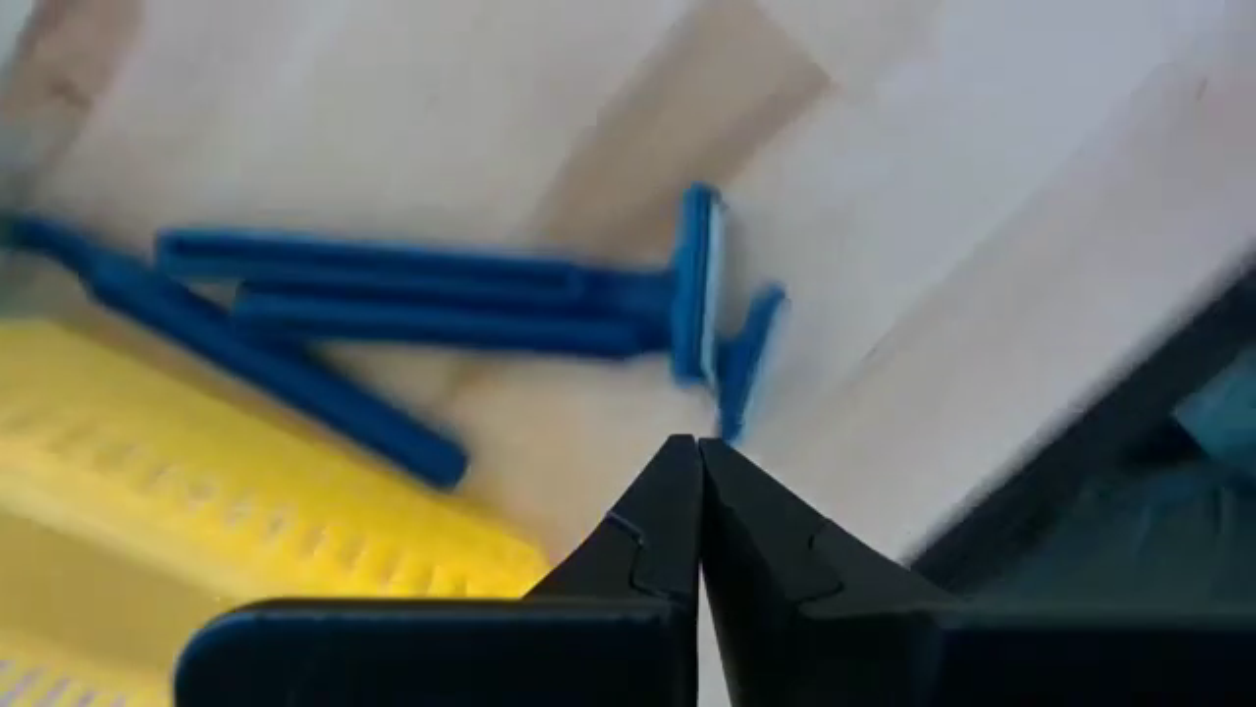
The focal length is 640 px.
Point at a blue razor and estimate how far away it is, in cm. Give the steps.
Pixel: (417, 293)
Endpoints: (243, 323), (718, 281)
Apparent size = √((718 - 243)² + (323 - 281)²) = 477 px
Physical size ≈ 10.3 cm
Depth = focal length · physical size / apparent size = 640 · 10.3 / 477 = 13.8 cm
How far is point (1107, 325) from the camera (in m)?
0.15
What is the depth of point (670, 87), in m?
0.13
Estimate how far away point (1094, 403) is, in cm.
16.1
